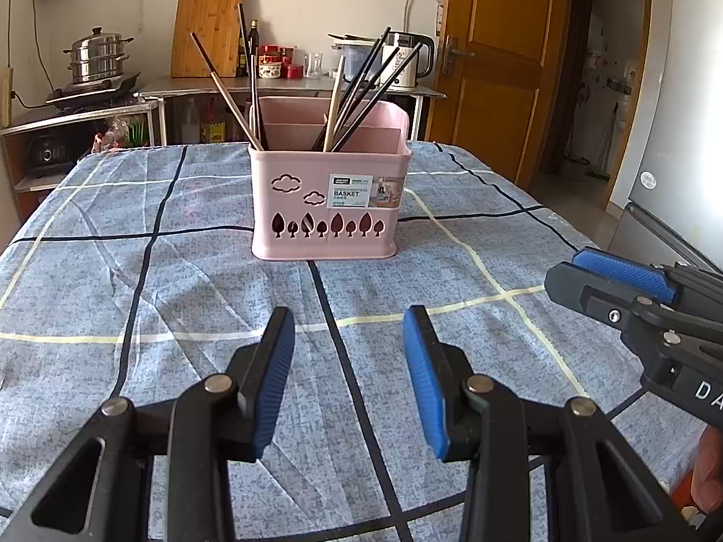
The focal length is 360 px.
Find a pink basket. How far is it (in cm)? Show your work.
Location: (321, 206)
Edges: (252, 178), (405, 178)
Size in the image = 405 - 252 = 153 px
True size ≈ 13.8 cm
Depth = focal length * true size / size in the image = 360 * 13.8 / 153 = 32.5 cm
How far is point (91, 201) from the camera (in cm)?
39.5
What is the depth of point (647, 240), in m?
0.76
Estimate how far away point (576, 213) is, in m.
2.29
